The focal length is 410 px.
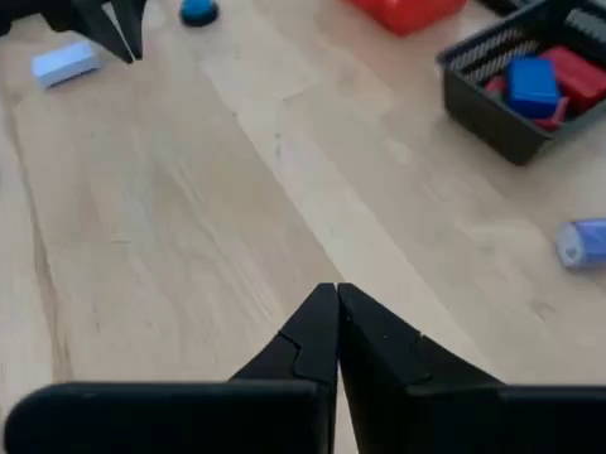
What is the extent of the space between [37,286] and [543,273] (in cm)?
36.2

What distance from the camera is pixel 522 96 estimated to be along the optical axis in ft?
1.062

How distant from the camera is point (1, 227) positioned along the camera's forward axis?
327 mm

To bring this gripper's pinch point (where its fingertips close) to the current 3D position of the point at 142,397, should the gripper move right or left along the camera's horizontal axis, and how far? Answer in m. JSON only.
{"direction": "left", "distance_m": 0.022}

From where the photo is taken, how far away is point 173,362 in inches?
10.36

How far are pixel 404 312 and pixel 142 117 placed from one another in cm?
29.4

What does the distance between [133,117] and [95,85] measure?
73 millimetres

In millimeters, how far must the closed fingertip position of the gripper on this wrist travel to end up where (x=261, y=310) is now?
177

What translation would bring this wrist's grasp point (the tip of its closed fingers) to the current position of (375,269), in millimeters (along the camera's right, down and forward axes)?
(43, 11, 181)

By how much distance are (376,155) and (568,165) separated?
151 millimetres

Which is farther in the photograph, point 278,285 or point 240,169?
point 240,169

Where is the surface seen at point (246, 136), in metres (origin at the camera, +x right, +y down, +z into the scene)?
(-0.050, -0.080, 0.364)

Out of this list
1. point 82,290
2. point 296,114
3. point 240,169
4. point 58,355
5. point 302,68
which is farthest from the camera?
point 302,68

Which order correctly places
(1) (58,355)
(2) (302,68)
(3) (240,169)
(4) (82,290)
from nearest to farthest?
(1) (58,355) → (4) (82,290) → (3) (240,169) → (2) (302,68)

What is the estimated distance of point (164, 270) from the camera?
299mm

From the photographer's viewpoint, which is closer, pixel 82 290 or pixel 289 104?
pixel 82 290

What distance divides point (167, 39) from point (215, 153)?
0.185 metres

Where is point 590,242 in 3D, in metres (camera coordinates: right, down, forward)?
(0.181, 0.010, 0.260)

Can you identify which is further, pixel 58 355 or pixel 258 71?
pixel 258 71

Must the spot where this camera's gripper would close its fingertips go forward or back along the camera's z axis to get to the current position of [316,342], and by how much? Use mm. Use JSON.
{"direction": "back", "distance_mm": 38}

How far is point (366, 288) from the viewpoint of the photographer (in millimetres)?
283

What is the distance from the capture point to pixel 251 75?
40.7 centimetres

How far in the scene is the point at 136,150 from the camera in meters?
0.363

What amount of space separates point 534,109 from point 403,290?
0.183 meters

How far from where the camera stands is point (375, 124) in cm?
36.3

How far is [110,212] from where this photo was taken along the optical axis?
0.329 meters

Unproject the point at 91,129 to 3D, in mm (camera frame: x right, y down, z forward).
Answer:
(-200, -93, 381)
